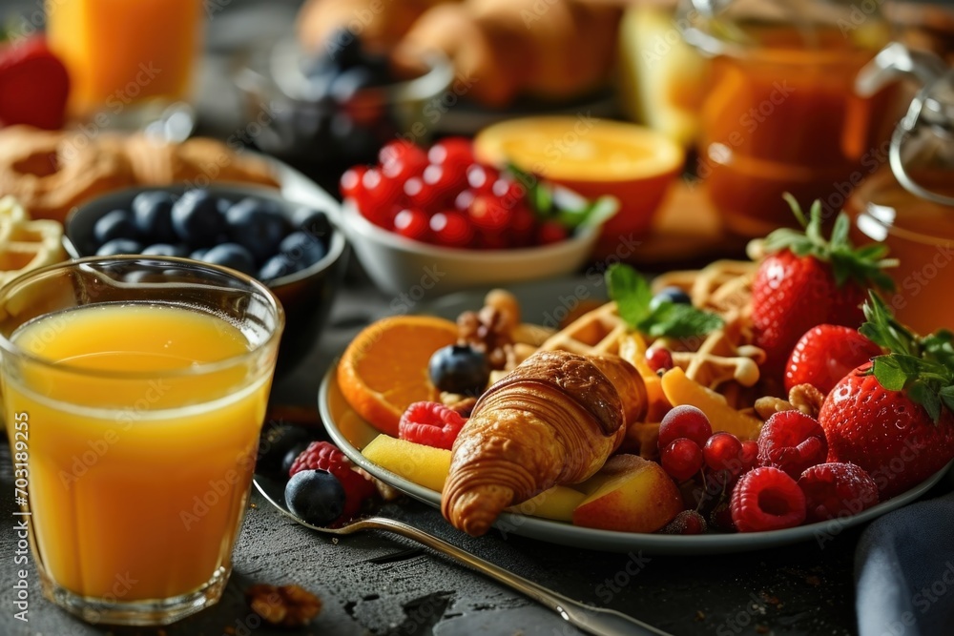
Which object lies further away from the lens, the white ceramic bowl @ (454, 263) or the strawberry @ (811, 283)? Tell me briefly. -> the white ceramic bowl
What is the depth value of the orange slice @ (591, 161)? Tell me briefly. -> Approximately 712 mm.
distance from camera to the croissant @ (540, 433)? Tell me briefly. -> Roughly 478 mm.
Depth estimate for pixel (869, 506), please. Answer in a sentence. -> The camera is 498 mm from pixel (869, 506).
